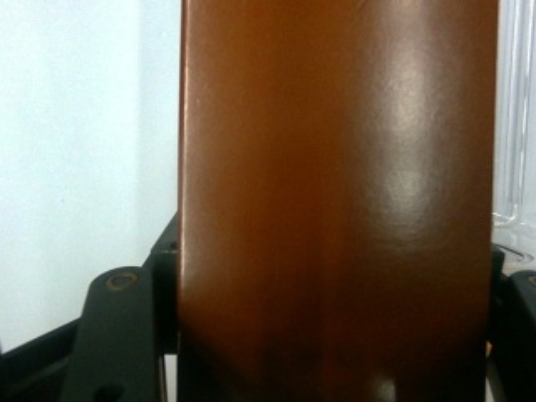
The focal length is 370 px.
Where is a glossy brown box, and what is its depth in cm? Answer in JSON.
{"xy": [339, 89], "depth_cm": 6.7}
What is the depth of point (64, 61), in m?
0.202
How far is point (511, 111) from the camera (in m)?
0.196
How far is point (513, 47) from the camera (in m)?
0.193
